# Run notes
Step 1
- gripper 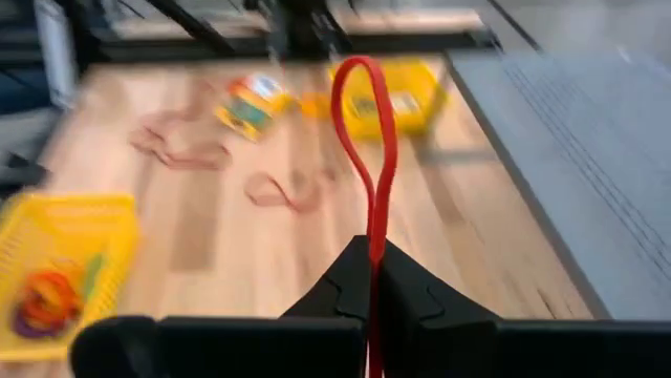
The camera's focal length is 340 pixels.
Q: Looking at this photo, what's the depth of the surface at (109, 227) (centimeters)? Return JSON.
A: {"estimate_cm": 36.6}
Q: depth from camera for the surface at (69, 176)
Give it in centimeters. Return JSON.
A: {"estimate_cm": 42.7}
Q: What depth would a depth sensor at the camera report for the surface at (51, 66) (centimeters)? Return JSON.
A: {"estimate_cm": 50.4}
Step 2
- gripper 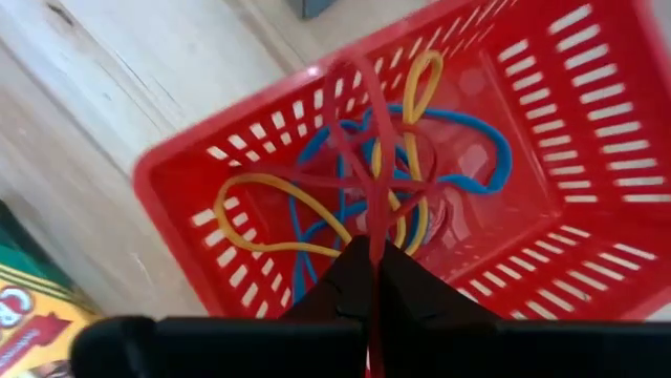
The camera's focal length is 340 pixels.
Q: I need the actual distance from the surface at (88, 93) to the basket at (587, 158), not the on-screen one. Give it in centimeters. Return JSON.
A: {"estimate_cm": 20.2}
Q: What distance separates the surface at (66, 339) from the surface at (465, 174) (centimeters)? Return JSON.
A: {"estimate_cm": 17.6}
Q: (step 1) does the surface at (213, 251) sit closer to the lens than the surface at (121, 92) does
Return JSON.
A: {"estimate": true}
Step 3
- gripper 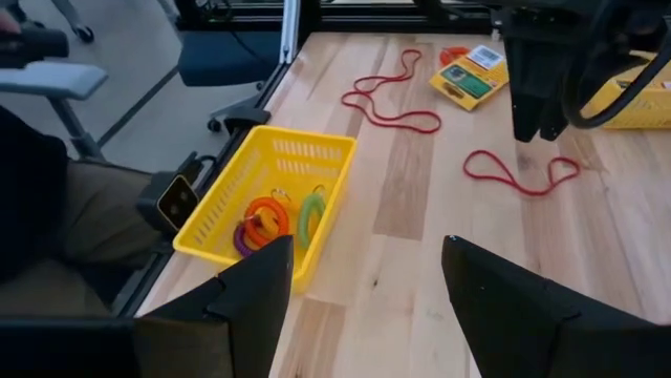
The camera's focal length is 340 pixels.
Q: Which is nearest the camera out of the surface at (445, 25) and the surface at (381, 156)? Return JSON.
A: {"estimate": "surface at (381, 156)"}
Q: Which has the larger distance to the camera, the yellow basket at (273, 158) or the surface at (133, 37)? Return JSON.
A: {"estimate": "surface at (133, 37)"}
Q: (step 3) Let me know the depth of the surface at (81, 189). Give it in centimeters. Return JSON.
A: {"estimate_cm": 47.5}
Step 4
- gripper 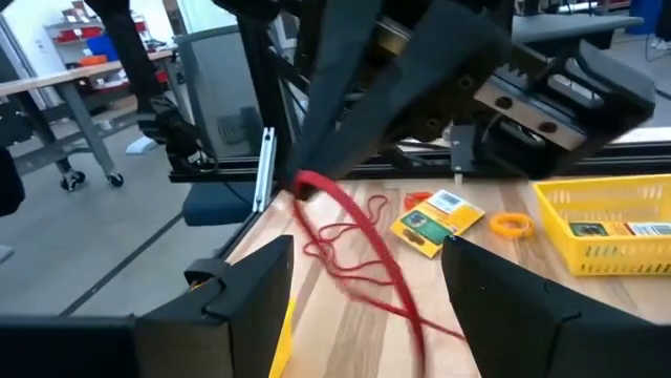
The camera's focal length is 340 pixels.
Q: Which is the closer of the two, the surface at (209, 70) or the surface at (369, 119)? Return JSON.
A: {"estimate": "surface at (369, 119)"}
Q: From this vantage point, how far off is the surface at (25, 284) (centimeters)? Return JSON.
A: {"estimate_cm": 196.7}
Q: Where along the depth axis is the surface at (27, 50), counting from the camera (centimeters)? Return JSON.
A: {"estimate_cm": 340.0}
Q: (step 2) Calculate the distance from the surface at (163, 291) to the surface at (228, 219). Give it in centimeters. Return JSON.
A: {"estimate_cm": 5.5}
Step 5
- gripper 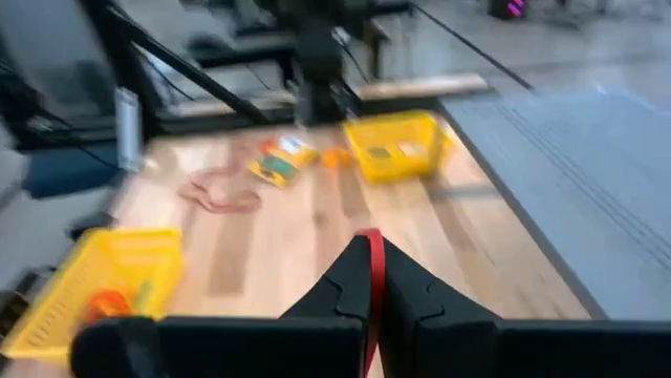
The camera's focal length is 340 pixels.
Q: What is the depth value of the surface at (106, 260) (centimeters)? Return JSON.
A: {"estimate_cm": 42.2}
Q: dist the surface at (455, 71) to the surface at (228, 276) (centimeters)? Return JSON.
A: {"estimate_cm": 337.8}
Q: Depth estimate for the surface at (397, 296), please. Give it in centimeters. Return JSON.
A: {"estimate_cm": 7.1}
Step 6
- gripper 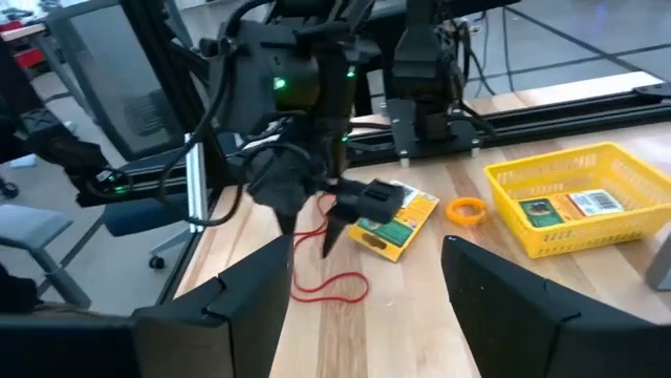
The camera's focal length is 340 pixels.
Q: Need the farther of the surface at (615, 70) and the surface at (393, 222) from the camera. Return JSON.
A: {"estimate": "surface at (615, 70)"}
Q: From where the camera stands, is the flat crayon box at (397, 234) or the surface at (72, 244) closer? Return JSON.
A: {"estimate": "flat crayon box at (397, 234)"}
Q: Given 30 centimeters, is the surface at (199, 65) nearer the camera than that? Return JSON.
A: {"estimate": false}
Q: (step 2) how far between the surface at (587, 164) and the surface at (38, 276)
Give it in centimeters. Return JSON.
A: {"estimate_cm": 22.0}
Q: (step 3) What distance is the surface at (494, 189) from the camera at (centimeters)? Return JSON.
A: {"estimate_cm": 34.0}
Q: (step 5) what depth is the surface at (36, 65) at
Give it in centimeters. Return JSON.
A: {"estimate_cm": 136.2}
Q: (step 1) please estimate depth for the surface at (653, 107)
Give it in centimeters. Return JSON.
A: {"estimate_cm": 31.6}
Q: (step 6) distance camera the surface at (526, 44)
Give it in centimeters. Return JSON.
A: {"estimate_cm": 320.4}
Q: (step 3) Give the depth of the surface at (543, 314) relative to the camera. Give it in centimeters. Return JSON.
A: {"estimate_cm": 6.1}
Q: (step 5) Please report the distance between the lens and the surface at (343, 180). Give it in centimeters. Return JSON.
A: {"estimate_cm": 56.6}
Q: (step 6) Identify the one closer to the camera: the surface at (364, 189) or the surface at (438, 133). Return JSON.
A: {"estimate": "surface at (364, 189)"}
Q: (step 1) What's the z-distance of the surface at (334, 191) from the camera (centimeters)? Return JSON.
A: {"estimate_cm": 43.3}
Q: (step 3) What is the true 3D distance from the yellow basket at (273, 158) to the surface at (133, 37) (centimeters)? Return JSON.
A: {"estimate_cm": 311.4}
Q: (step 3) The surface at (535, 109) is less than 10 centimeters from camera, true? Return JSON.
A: {"estimate": false}
